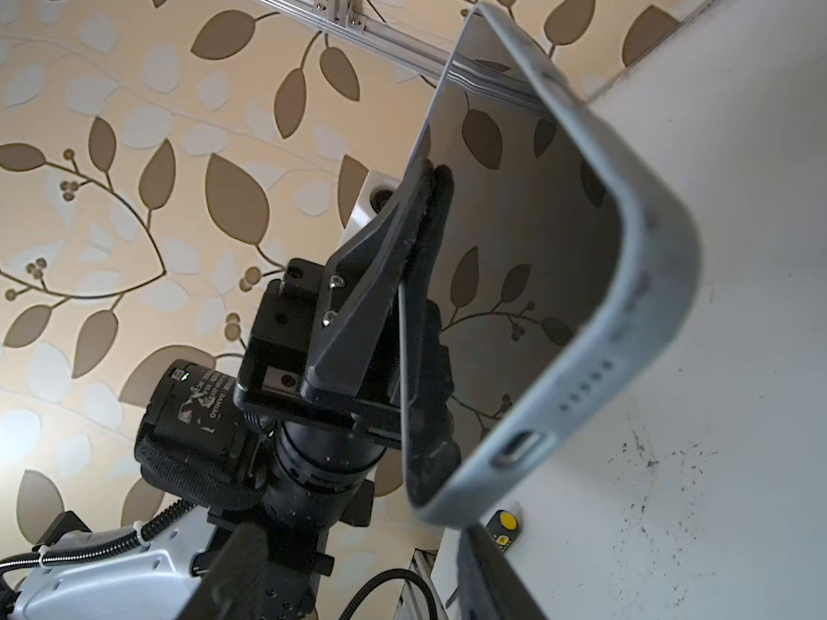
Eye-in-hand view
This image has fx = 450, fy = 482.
How much farther forward along the gripper's axis is the phone than the fingertips? -> 6 mm
to point at the phone how must the gripper move in left right and up down -> Right: 30 mm, up: 57 mm
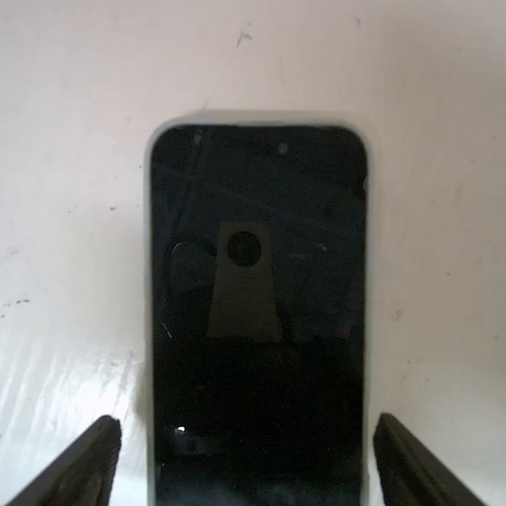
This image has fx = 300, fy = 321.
How much farther forward along the gripper's axis is the phone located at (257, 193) than the fingertips? -> 43 mm
to point at the phone how must the gripper move in left right and up down -> Right: 6 mm, up: 60 mm
